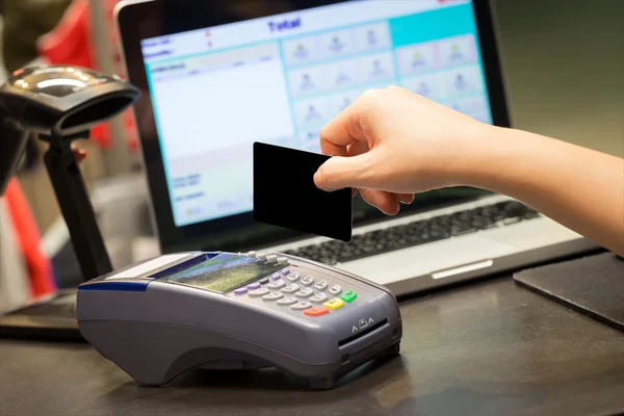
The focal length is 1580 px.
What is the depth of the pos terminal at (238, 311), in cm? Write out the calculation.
Endpoints: (76, 317), (402, 321)
Real span ≈ 21.8 cm
Span in pixels = √((402 - 76)² + (321 - 317)²) = 326 px
Depth = focal length × real span / span in pixels = 1580 × 21.8 / 326 = 105.7 cm
